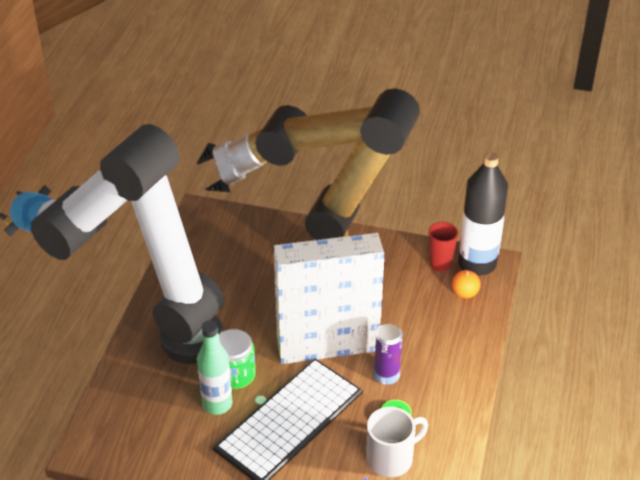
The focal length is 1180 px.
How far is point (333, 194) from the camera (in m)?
2.443
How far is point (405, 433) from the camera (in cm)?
227.0
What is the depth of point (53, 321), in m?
3.419
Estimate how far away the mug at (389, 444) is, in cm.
225.6
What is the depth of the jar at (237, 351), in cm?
238.1
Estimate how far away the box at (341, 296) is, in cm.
236.0
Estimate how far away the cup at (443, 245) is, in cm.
265.5
